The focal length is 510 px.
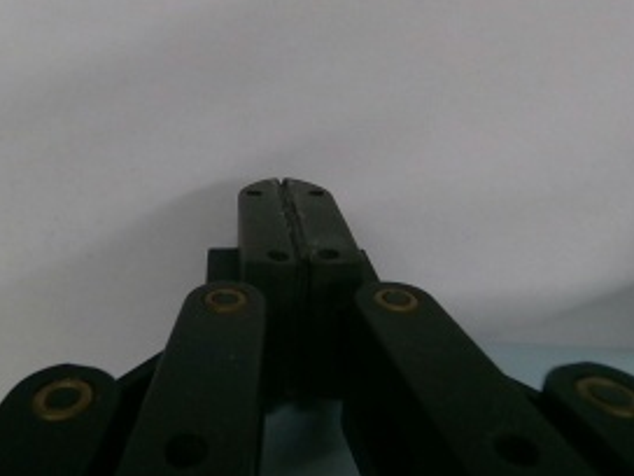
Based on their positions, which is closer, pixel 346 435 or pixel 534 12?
pixel 346 435

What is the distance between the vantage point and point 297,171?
119mm

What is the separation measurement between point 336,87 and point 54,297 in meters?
0.083

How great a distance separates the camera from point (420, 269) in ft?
0.392

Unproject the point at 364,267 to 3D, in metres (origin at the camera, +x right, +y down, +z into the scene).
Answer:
(0.008, 0.005, 0.089)

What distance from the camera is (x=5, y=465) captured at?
4.8 centimetres

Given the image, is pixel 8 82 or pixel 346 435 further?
pixel 8 82

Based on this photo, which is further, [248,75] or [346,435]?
[248,75]

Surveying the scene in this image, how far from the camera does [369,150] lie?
0.398ft

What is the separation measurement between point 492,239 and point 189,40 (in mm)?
86

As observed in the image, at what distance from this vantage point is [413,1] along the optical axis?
126mm

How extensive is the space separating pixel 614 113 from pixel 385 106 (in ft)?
0.174

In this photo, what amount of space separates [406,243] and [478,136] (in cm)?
3.1

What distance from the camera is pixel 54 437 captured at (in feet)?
0.168

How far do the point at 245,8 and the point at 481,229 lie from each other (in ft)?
0.254

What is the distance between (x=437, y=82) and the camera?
0.408ft

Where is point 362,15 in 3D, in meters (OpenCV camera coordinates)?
(0.011, -0.055, 0.125)

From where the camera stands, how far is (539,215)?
123 millimetres

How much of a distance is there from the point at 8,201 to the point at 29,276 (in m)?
0.019

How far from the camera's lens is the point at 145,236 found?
114 millimetres

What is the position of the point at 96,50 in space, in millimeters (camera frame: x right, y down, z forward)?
(-55, -47, 118)
